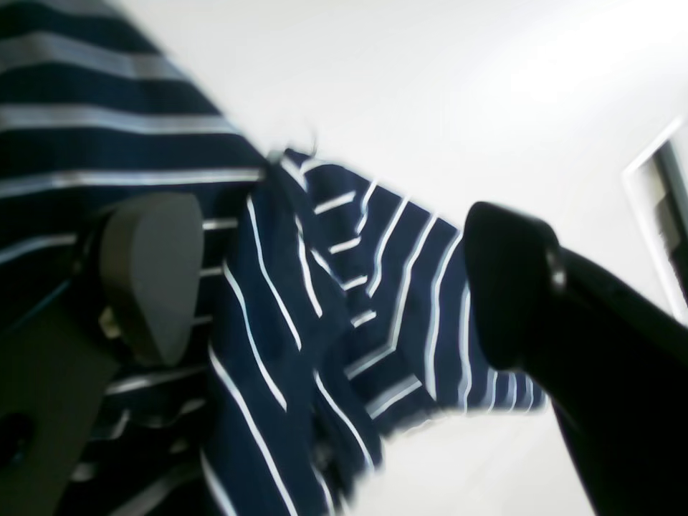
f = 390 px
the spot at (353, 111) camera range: 0.245 m
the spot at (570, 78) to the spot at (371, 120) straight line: 0.205 m
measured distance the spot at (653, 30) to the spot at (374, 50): 0.321 m
